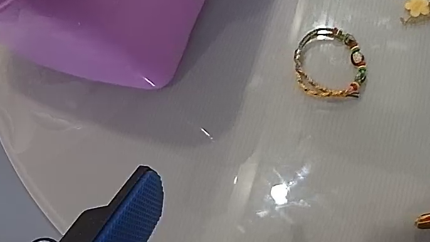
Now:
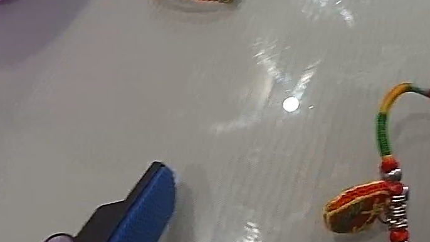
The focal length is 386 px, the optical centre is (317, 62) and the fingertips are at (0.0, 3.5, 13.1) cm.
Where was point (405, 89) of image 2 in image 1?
out of view
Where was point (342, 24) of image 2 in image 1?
[424, 109]
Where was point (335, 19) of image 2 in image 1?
[419, 105]
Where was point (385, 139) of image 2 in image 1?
out of view
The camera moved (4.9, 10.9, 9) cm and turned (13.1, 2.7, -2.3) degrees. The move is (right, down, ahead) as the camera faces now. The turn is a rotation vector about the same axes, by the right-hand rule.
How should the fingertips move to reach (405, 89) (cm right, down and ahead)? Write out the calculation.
Same point in image 1: out of view, so can't triangulate
Depth ≈ 13.1 cm
Right of the camera = (x - centre x) * depth / focal length = (405 - 317) * 13.1 / 386 = 3.0 cm
Down from the camera = (y - centre y) * depth / focal length = (89 - 62) * 13.1 / 386 = 0.9 cm
From the fingertips = (right, down, depth) - fingertips = (3.0, 0.9, 13.1) - (0.0, 3.5, 13.1) = (3.0, -2.6, 0.0) cm
Would the fingertips close on that exact spot? no
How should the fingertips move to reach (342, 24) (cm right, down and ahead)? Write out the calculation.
Same point in image 1: (424, 109)
Lens distortion: small
Corrected for the turn = (424, 109) rotated by (-13.1, -2.7, 2.3) degrees = (406, 206)
Disparity in y = 206 - 24 = 182 px
Pixels from centre = 206 - 62 = 144 px
Depth = (focal length * move down - pixels from centre * move ahead) / disparity = (386 * 10.9 - 144 * 9) / 182 = (4207.4 - 1296) / 182 = 2911.4 / 182 = 16.0 cm
Right of the camera = (x - centre x) * depth / focal length = (342 - 317) * 16.0 / 386 = 1.0 cm
Down from the camera = (y - centre y) * depth / focal length = (24 - 62) * 16.0 / 386 = -1.6 cm
From the fingertips = (right, down, depth) - fingertips = (1.0, -1.6, 16.0) - (0.0, 3.5, 13.1) = (1.0, -5.1, 2.9) cm
Would the fingertips close on that exact spot? no
